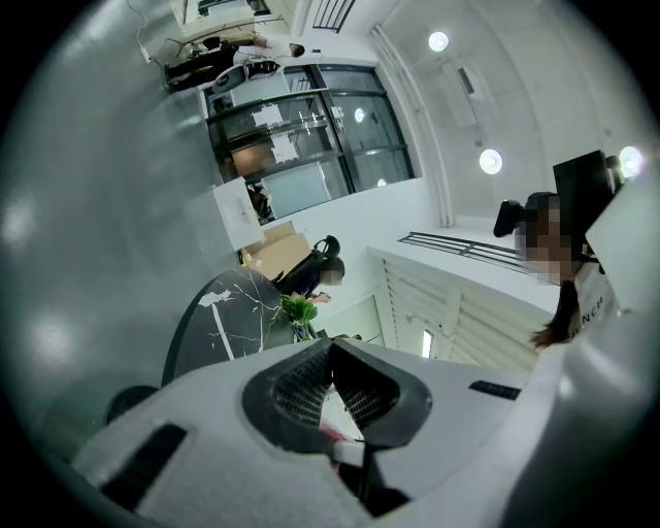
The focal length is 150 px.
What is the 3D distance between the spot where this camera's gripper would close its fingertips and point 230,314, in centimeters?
15.4

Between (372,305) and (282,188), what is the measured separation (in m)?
3.474

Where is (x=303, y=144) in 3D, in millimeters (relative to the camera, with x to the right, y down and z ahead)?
(-554, -2476, 2755)

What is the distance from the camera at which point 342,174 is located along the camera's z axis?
3.170 meters

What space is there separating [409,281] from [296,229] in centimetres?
237.7

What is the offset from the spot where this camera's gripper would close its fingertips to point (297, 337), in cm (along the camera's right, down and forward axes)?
(-11.5, 18.8, 36.4)

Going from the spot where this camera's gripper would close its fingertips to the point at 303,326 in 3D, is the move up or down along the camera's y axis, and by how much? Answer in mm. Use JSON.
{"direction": "down", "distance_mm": 178}

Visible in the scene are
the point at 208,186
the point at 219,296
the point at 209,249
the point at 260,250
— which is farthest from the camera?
the point at 260,250

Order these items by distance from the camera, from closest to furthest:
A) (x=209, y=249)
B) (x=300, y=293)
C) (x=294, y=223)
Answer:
(x=300, y=293) < (x=209, y=249) < (x=294, y=223)

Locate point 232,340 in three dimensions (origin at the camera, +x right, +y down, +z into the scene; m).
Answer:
(-0.114, 0.090, 0.153)

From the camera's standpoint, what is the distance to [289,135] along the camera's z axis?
2.614 metres

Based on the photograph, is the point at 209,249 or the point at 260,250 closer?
the point at 209,249

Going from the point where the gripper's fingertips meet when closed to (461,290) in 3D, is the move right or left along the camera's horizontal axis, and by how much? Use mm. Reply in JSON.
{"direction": "right", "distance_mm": 1547}

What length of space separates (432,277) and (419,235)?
5.846ft

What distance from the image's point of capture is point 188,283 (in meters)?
0.897

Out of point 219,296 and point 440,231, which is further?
point 440,231

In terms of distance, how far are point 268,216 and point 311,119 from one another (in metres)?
2.321

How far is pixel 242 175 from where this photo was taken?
2591 millimetres

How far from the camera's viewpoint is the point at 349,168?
122.12 inches

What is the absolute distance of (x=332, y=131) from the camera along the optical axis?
2785 mm

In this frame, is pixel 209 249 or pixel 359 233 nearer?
pixel 209 249

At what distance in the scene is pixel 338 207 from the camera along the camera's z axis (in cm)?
294.9

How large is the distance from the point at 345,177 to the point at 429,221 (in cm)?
248.3

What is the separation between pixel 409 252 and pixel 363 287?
1.474m

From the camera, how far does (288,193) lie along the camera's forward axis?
2.942 m

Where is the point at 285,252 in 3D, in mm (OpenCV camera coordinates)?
(-774, -201, 2602)

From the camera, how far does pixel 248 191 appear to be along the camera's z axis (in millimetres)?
2246
